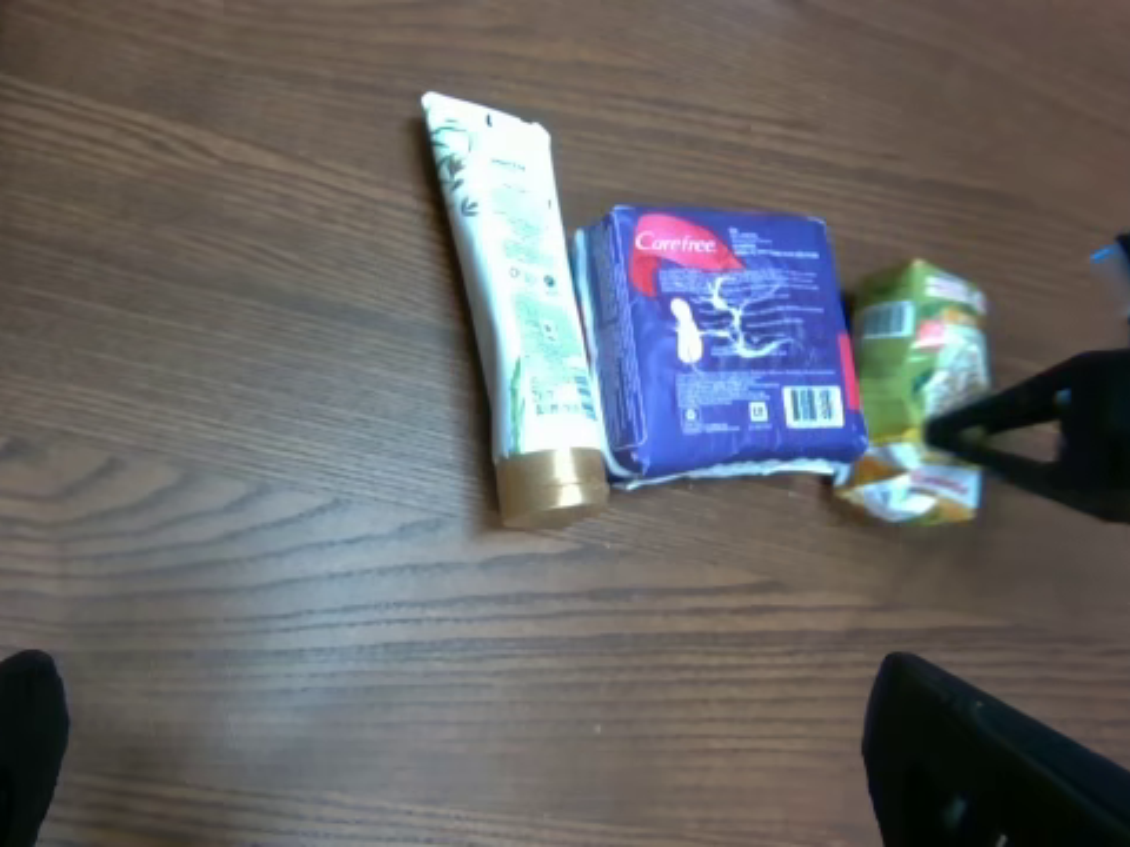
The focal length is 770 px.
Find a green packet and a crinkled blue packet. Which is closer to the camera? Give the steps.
Green packet: pixel (916, 314), depth: about 38.4 cm
Crinkled blue packet: pixel (719, 342), depth: about 34.2 cm
Comparison: 34.2 < 38.4
Answer: crinkled blue packet
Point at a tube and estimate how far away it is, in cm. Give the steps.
Location: (493, 163)
Edge pixels: (473, 313), (572, 294)
Span in the image = sqrt((572 - 473)^2 + (313 - 294)^2) = 101 px
Actual span: about 4.8 cm
Distance from the camera = focal length * actual span / span in the image = 770 * 4.8 / 101 = 36.6 cm
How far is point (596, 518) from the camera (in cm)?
36.8
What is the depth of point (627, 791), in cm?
34.1
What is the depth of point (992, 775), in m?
0.070
